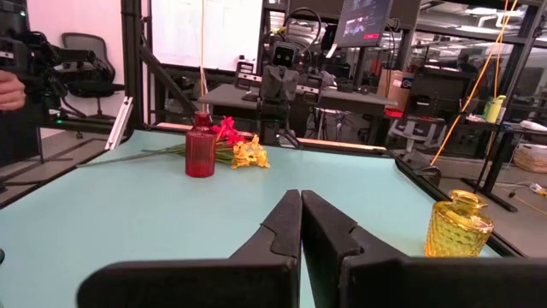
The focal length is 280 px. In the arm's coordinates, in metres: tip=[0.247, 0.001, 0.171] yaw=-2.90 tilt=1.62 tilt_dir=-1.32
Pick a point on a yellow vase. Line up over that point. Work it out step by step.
Yellow vase: at (460, 227)
Spot straight below the gripper: below the image
Gap right in the image ≈ 0.238 m
Gap up in the image ≈ 0.208 m
Image right, in the arm's axes = (cos(yaw), sin(yaw)) = (cos(-2.90), sin(-2.90)) = (-0.971, -0.239)
Image up, in the arm's axes = (-sin(yaw), cos(yaw)) = (0.239, -0.971)
Move = gap right × image right + gap up × image up = 0.238 × (-0.971, -0.239) + 0.208 × (0.239, -0.971) = (-0.181, -0.259) m
Goal = tip + move = (0.247, 0.001) + (-0.181, -0.259) = (0.066, -0.258) m
Length of the move = √((-0.181)² + (-0.259)²) = 0.316 m
Lined up before moving (within 0.02 m)? 0.316 ≥ 0.02, so no
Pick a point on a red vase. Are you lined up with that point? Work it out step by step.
Red vase: at (200, 136)
Spot straight below the gripper: below the image
Gap right in the image ≈ -0.143 m
Gap up in the image ≈ 0.394 m
Image right, in the arm's axes = (cos(yaw), sin(yaw)) = (cos(-2.90), sin(-2.90)) = (-0.971, -0.239)
Image up, in the arm's axes = (-sin(yaw), cos(yaw)) = (0.239, -0.971)
Move = gap right × image right + gap up × image up = -0.143 × (-0.971, -0.239) + 0.394 × (0.239, -0.971) = (0.233, -0.348) m
Goal = tip + move = (0.247, 0.001) + (0.233, -0.348) = (0.480, -0.347) m
Length of the move = √(0.233² + (-0.348)²) = 0.419 m
Lined up (within 0.02 m)? 0.419 ≥ 0.02, so no
